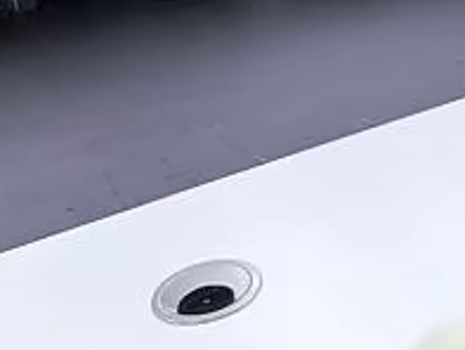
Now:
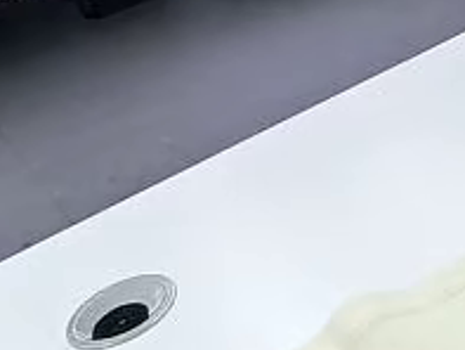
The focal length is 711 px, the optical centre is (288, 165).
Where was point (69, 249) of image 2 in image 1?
[152, 222]
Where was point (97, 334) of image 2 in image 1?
[183, 310]
